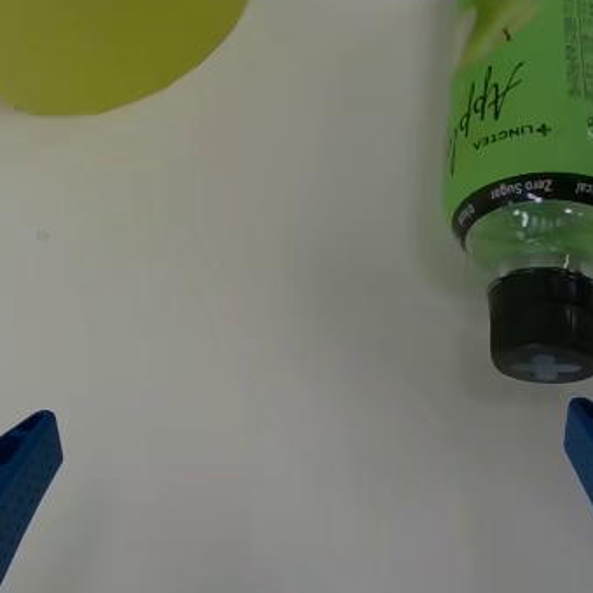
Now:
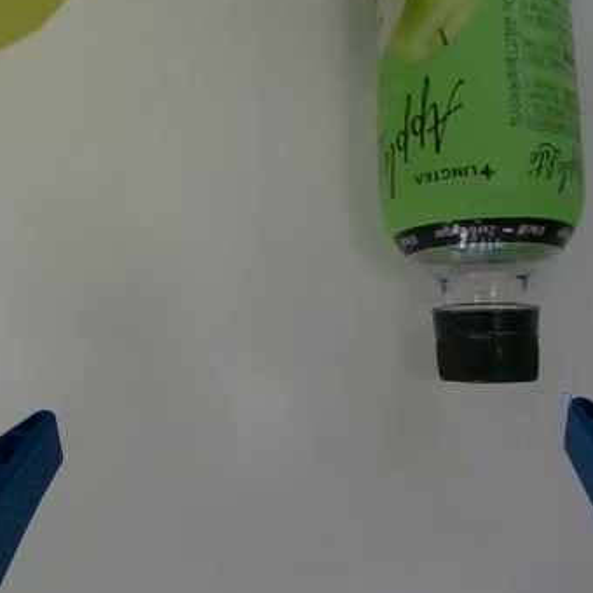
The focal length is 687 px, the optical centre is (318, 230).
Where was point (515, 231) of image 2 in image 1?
[573, 188]
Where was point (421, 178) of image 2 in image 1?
[479, 144]
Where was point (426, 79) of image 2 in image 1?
[489, 67]
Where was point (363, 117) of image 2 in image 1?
[436, 159]
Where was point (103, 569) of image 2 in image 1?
[94, 579]
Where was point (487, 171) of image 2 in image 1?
[543, 129]
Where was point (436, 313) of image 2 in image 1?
[492, 288]
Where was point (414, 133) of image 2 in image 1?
[475, 111]
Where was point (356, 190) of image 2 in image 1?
[423, 219]
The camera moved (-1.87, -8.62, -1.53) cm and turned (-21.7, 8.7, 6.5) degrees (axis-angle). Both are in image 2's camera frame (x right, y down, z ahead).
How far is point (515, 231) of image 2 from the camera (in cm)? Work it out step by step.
Match in image 1: (573, 188)
Lens distortion: small
Without the rotation = (573, 188) rotated by (21.7, -8.7, -6.5) degrees = (457, -111)
Disparity in y = -111 - 231 = -342 px
Pixels from centre = -111 - 230 = -341 px
Depth = (focal length * move down - pixels from centre * move ahead) / disparity = (687 * (-8.62) - (-341) * (-1.53)) / (-342) = (-5921.94 - 521.73) / (-342) = -6443.67 / (-342) = 18.8 cm
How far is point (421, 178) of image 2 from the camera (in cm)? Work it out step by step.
Match in image 1: (479, 144)
Lens distortion: small
Without the rotation = (479, 144) rotated by (21.7, -8.7, -6.5) degrees = (357, -157)
Disparity in y = -157 - 178 = -335 px
Pixels from centre = -157 - 230 = -387 px
Depth = (focal length * move down - pixels from centre * move ahead) / disparity = (687 * (-8.62) - (-387) * (-1.53)) / (-335) = (-5921.94 - 592.11) / (-335) = -6514.05 / (-335) = 19.4 cm
